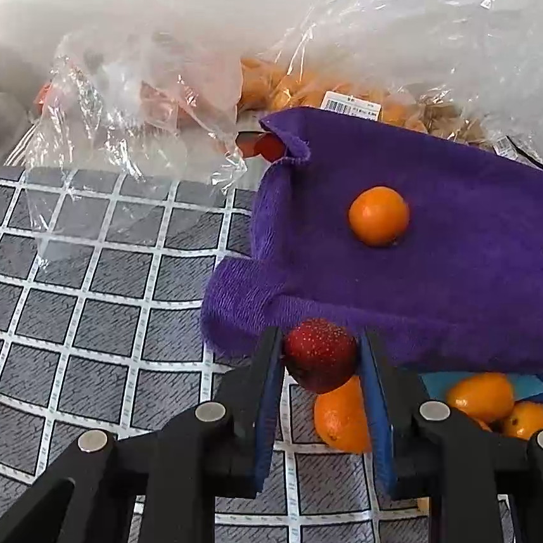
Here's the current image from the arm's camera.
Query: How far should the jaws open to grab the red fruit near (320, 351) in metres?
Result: 0.021 metres
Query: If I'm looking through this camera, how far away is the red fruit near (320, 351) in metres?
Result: 0.110 metres
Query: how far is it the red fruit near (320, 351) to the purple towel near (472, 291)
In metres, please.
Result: 0.191 metres
